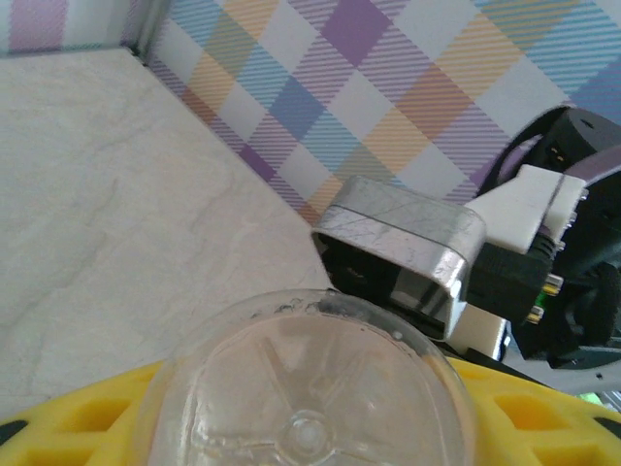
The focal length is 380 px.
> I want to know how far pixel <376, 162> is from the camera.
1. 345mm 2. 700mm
2.
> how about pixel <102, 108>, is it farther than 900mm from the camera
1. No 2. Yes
1.
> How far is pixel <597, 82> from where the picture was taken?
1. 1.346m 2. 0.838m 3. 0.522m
3.
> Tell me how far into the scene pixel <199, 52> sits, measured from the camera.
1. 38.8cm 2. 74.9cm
2.
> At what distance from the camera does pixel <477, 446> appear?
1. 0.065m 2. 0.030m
1.
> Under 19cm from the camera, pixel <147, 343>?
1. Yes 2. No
2.
